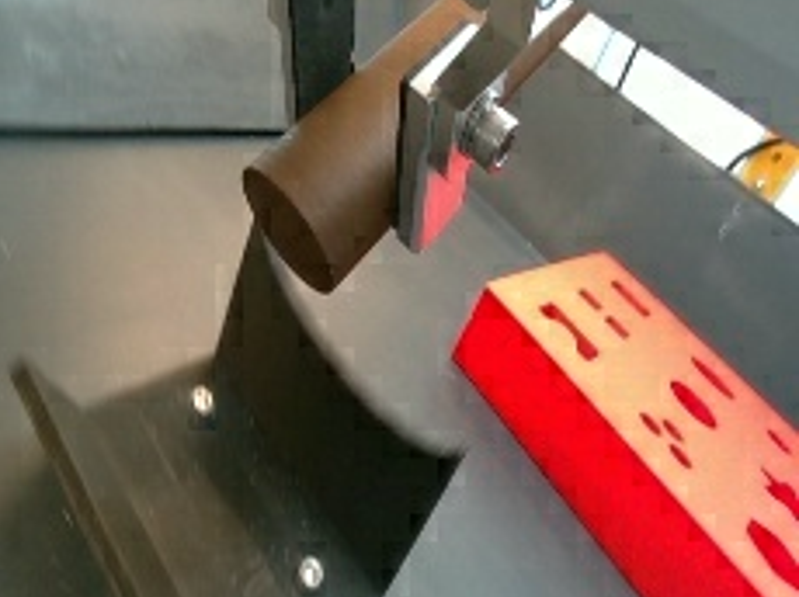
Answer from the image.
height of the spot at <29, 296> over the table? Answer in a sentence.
The spot at <29, 296> is 0.0 in above the table.
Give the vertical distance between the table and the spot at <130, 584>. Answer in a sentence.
Measured up from the table, the spot at <130, 584> is at 1.5 in.
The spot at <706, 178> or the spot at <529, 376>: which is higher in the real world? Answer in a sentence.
The one that's higher is the spot at <706, 178>.
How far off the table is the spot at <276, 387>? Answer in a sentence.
Relative to the table, the height of the spot at <276, 387> is 1.0 in.
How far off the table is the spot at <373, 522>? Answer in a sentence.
Relative to the table, the height of the spot at <373, 522> is 1.0 in.
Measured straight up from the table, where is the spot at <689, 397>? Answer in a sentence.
Relative to the table, the height of the spot at <689, 397> is 1.8 in.
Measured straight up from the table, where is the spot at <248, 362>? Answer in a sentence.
The spot at <248, 362> is 0.8 in above the table.
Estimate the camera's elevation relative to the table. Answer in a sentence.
The camera is 7.5 in above the table.
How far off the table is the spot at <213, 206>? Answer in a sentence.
Relative to the table, the height of the spot at <213, 206> is 0.0 in.
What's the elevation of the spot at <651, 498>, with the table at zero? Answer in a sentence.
Relative to the table, the height of the spot at <651, 498> is 1.6 in.
